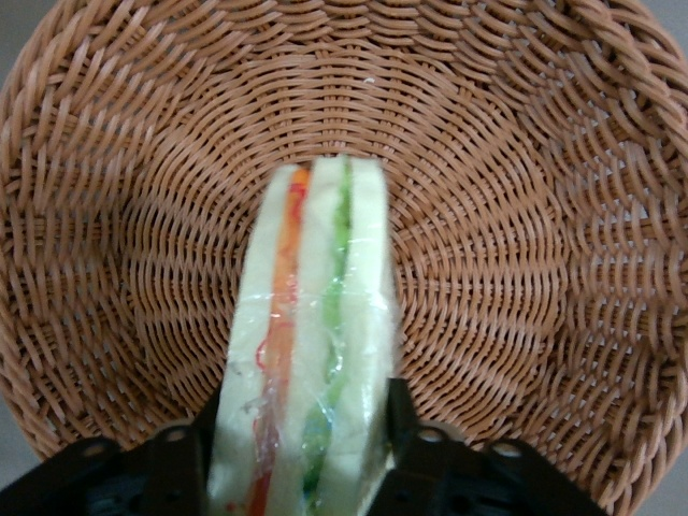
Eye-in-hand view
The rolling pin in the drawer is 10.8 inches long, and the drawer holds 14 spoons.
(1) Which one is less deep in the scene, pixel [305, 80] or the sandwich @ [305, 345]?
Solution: Should be the sandwich @ [305, 345].
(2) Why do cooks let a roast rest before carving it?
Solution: Resting helps the meat keep its juices when it is cut.
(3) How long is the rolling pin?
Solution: 10.8 inches
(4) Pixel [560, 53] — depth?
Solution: It's about 15.2 cm away.
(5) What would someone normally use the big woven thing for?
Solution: Holding or carrying things
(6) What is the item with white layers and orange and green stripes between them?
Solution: A sandwich in clear wrap
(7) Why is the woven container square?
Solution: It isn't square; it's round.
